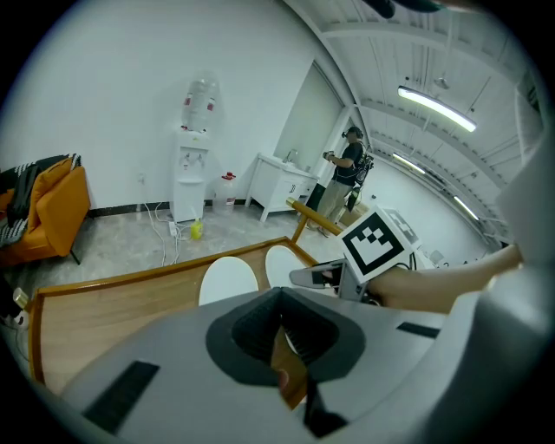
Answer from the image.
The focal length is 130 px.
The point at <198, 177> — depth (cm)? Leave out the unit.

105.1

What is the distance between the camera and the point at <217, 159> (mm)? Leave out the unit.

1299

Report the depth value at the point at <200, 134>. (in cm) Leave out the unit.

88.3

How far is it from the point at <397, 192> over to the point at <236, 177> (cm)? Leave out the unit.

548.6

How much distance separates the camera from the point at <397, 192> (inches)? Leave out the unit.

148.7

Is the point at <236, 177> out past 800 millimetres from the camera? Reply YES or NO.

YES

